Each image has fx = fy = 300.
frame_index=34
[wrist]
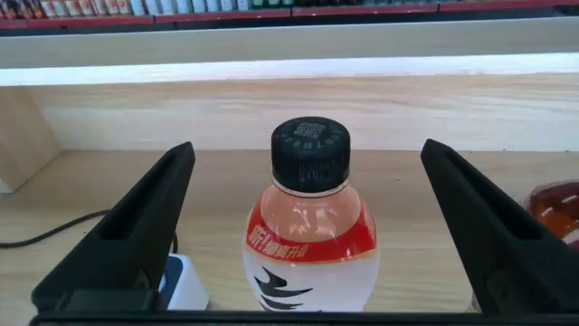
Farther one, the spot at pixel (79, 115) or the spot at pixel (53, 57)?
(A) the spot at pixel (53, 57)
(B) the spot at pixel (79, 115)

B

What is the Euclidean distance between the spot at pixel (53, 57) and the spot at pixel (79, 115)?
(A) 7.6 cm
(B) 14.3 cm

B

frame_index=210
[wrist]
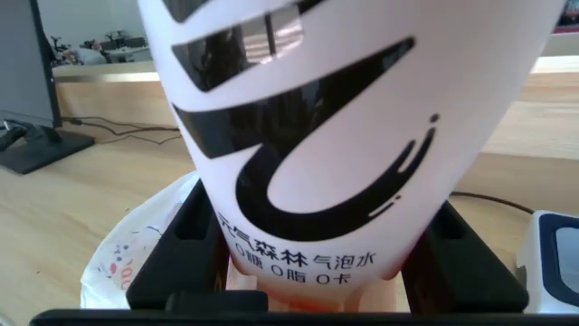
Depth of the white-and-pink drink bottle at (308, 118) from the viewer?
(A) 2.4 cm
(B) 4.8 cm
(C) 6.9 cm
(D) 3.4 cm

B

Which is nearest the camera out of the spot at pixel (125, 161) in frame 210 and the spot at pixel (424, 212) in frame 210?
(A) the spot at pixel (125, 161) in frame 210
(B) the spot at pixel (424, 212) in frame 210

B

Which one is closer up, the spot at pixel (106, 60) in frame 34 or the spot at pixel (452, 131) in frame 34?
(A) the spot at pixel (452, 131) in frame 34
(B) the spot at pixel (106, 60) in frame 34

B

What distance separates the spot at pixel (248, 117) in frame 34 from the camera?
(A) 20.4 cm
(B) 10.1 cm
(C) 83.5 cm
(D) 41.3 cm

D

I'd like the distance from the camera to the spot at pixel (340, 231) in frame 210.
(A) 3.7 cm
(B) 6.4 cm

B

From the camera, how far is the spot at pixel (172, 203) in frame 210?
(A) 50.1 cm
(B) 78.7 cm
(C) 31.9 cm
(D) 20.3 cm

C

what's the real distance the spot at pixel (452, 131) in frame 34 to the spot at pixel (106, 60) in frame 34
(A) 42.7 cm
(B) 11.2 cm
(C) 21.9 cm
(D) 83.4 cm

A

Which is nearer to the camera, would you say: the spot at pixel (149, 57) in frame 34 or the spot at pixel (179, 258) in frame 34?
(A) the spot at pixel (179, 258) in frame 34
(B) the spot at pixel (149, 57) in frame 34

A

